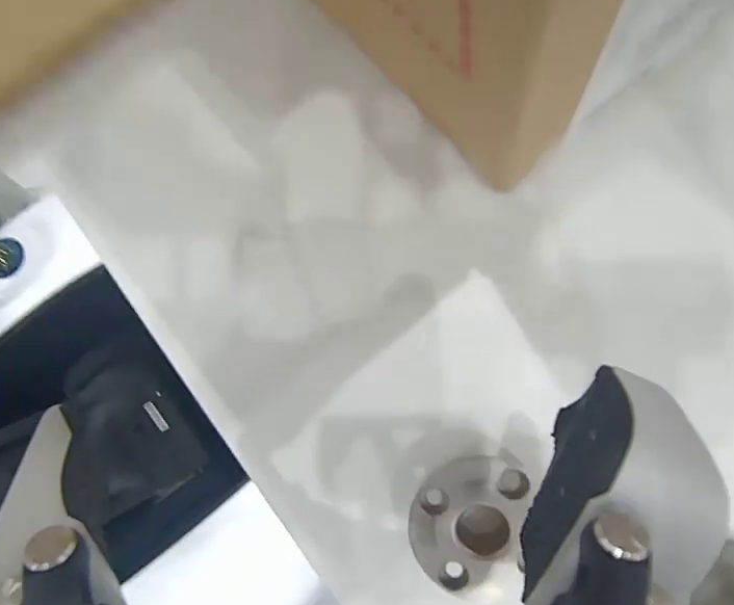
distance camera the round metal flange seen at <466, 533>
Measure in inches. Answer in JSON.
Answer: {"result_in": 7.2}
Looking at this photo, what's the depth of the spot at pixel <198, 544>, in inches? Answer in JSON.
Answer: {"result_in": 17.7}
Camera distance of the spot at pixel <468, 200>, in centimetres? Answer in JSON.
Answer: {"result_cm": 21.6}
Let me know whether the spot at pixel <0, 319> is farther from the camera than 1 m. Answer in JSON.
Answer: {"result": false}
